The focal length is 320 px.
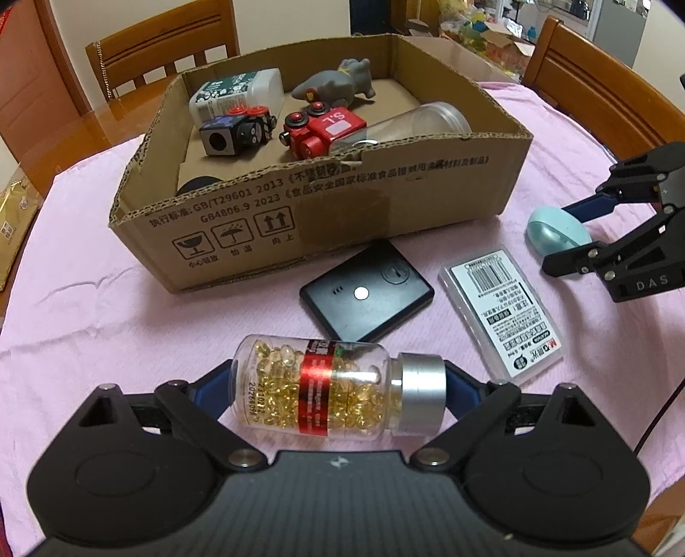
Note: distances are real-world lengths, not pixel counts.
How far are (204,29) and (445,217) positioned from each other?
29.88 inches

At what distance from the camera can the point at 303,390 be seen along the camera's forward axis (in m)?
0.118

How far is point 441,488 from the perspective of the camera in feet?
0.161

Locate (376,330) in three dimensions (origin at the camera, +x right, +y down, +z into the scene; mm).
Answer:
(21, 23, 171)

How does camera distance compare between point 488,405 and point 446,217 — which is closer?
point 488,405

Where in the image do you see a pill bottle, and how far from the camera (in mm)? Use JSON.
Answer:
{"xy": [326, 386], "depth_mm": 119}

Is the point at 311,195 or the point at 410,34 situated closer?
the point at 311,195

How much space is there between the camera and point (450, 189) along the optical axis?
176 millimetres

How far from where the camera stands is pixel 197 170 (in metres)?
0.235

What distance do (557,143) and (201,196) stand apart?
0.366 m

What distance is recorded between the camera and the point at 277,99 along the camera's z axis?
0.268 meters

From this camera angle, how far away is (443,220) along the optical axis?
20.1cm

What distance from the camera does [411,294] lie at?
181 mm

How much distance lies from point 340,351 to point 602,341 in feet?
0.616

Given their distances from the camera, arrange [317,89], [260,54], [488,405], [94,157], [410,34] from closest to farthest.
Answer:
[488,405]
[317,89]
[260,54]
[94,157]
[410,34]

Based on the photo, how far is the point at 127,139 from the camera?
0.318 meters

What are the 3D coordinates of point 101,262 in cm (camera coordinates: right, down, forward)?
(-19.9, -2.2, 21.4)

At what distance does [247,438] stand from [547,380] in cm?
17.5
